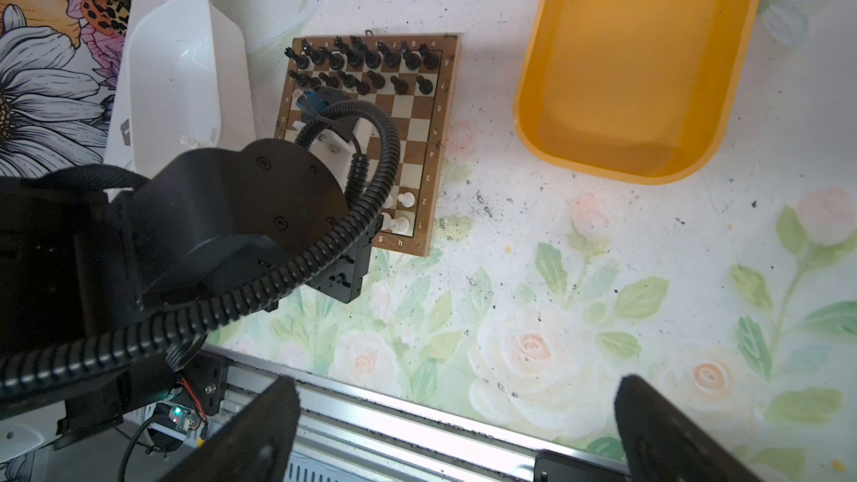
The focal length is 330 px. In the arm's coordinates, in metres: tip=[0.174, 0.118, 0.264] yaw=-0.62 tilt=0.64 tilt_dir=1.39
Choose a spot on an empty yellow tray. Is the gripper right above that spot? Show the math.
Empty yellow tray: pixel (645, 40)
Where the gripper would land: (530, 285)
Offset right in the picture ~ 0.120 m
Offset up in the picture ~ 0.228 m
Picture right, in the arm's axes = (cos(yaw), sin(yaw)) = (cos(-0.62), sin(-0.62)) = (0.814, -0.581)
Picture up, in the arm's axes = (-sin(yaw), cos(yaw)) = (0.581, 0.814)
Move = offset right * picture right + offset up * picture up = 0.120 * (0.814, -0.581) + 0.228 * (0.581, 0.814) = (0.230, 0.116) m
New position = tip + move = (0.174, 0.118) + (0.230, 0.116) = (0.404, 0.234) m
Distance to move = sqrt(0.230**2 + 0.116**2) = 0.258 m
Lined up (within 0.02 m)? 0.258 >= 0.02, so no
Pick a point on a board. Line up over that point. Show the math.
Board: pixel (446, 110)
Where the gripper would land: (530, 285)
Offset right in the picture ~ -0.087 m
Offset up in the picture ~ 0.181 m
Picture right, in the arm's axes = (cos(yaw), sin(yaw)) = (cos(-0.62), sin(-0.62)) = (0.814, -0.581)
Picture up, in the arm's axes = (-sin(yaw), cos(yaw)) = (0.581, 0.814)
Move = offset right * picture right + offset up * picture up = -0.087 * (0.814, -0.581) + 0.181 * (0.581, 0.814) = (0.034, 0.198) m
New position = tip + move = (0.174, 0.118) + (0.034, 0.198) = (0.208, 0.316) m
Distance to move = sqrt(0.034**2 + 0.198**2) = 0.201 m
Lined up before moving (within 0.02 m)? 0.201 >= 0.02, so no
